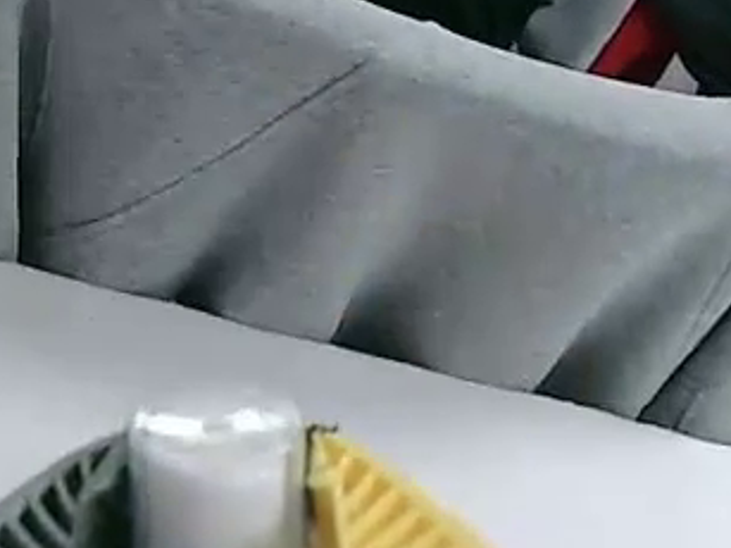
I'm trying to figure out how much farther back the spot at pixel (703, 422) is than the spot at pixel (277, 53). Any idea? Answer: Approx. 13.6cm.
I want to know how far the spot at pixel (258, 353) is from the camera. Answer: Approx. 56.4cm.
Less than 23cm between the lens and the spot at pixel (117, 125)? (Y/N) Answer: N.
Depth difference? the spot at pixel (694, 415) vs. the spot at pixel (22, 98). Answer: Approx. 11.1cm.
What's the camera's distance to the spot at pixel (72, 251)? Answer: Approx. 55.7cm.
